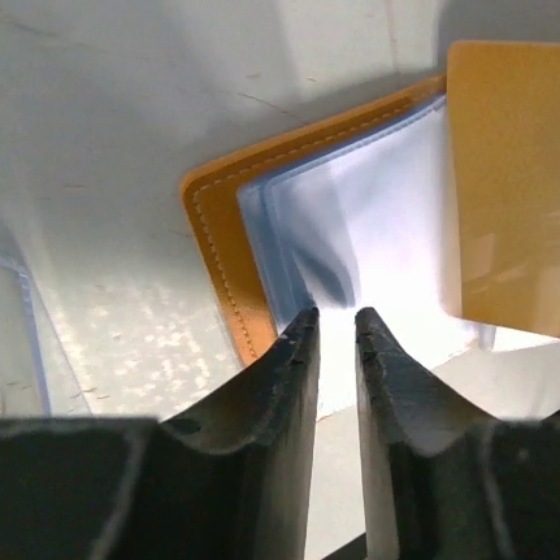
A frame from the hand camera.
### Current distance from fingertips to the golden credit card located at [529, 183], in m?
About 0.061 m

